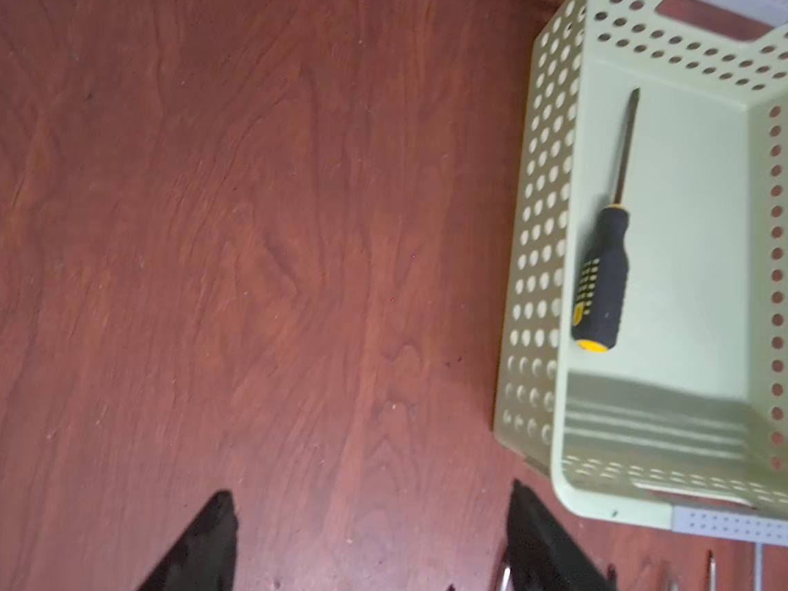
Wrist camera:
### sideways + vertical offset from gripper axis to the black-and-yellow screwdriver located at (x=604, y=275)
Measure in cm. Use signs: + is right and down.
+14.8, +7.0

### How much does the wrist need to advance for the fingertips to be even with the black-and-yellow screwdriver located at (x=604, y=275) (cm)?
19.6

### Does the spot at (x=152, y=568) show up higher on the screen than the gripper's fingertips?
no

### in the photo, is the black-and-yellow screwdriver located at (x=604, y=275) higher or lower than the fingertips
higher

